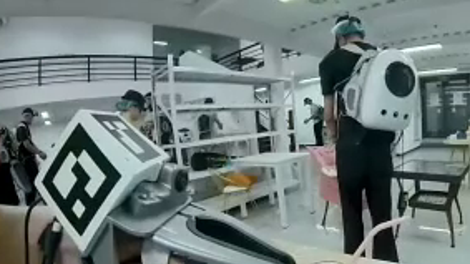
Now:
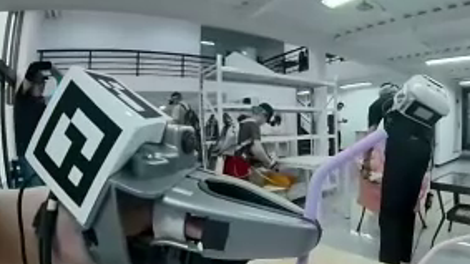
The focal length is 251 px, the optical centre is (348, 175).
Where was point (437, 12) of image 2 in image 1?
[391, 3]
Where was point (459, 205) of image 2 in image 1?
[420, 191]
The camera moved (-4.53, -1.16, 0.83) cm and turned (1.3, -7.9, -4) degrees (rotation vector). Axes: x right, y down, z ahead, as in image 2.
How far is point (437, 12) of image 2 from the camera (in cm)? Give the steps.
Same point in image 1: (391, 3)
Lens distortion: too large to triangulate
Depth: about 340.3 cm
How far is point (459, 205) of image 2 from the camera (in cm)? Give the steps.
Same point in image 1: (420, 191)
Lens distortion: too large to triangulate
Depth: about 246.9 cm
